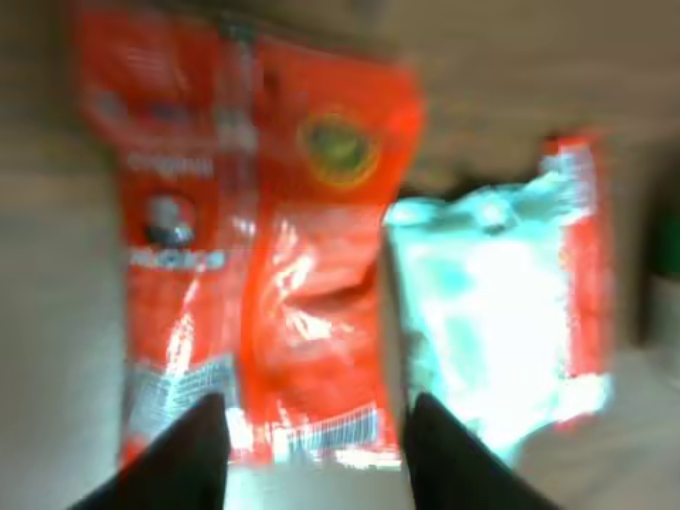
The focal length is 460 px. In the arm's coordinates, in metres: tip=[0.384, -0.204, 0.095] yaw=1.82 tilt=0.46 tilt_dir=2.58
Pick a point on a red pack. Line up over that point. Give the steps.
Red pack: pixel (257, 126)
Where the gripper would land: (237, 323)
Gap right in the picture ≈ 0.008 m
Gap up in the picture ≈ 0.068 m
Picture right, in the arm's axes = (cos(yaw), sin(yaw)) = (cos(1.82), sin(1.82)) = (-0.247, 0.969)
Picture up, in the arm's axes = (-sin(yaw), cos(yaw)) = (-0.969, -0.247)
Move = gap right × picture right + gap up × picture up = 0.008 × (-0.247, 0.969) + 0.068 × (-0.969, -0.247) = (-0.068, -0.009) m
Target = tip + move = (0.384, -0.204) + (-0.068, -0.009) = (0.316, -0.213) m
Distance to move = √((-0.068)² + (-0.009)²) = 0.069 m
Lined up to begin with (within 0.02 m)? 0.069 ≥ 0.02, so no
